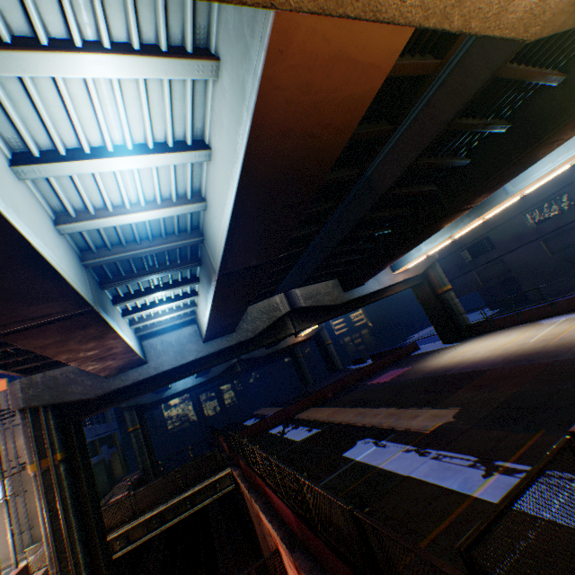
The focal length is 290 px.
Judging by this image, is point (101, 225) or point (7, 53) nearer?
point (7, 53)

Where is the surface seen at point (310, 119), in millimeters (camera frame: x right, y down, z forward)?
(361, -2639, 4527)

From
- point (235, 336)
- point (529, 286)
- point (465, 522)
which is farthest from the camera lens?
point (529, 286)

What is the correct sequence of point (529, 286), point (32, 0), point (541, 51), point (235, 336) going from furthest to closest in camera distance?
point (529, 286), point (235, 336), point (541, 51), point (32, 0)

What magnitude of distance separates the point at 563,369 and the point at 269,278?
44.9ft

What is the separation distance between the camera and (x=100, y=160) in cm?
509

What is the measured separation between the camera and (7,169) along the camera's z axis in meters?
4.43

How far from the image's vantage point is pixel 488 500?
6254 mm

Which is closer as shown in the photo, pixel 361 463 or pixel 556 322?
pixel 361 463

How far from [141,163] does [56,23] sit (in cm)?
214

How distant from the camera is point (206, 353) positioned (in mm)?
17906

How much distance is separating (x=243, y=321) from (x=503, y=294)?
35.0 meters

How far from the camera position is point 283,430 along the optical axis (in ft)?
70.3

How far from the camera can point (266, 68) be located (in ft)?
11.4

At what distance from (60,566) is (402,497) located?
15992 millimetres

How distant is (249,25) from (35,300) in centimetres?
648

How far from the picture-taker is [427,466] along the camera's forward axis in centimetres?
856

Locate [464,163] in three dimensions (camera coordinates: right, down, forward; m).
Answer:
(7.49, -5.21, 12.13)

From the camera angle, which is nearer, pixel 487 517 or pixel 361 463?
pixel 487 517

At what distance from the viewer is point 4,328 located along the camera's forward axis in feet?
21.6

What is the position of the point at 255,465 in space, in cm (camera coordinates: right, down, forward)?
(-127, 710, 1145)

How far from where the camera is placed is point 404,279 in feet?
83.5

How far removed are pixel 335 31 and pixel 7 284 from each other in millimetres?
6614
